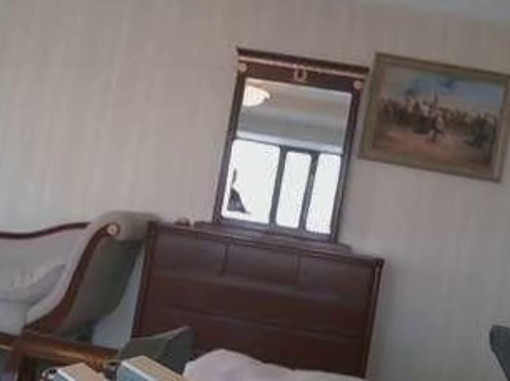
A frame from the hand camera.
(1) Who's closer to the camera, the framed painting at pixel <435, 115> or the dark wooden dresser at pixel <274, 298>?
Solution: The dark wooden dresser sits closer.
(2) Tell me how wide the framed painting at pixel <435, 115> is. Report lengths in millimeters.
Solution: It measures about 804 mm.
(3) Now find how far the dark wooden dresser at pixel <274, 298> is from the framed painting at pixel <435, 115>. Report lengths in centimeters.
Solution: I'd say 138.9 cm.
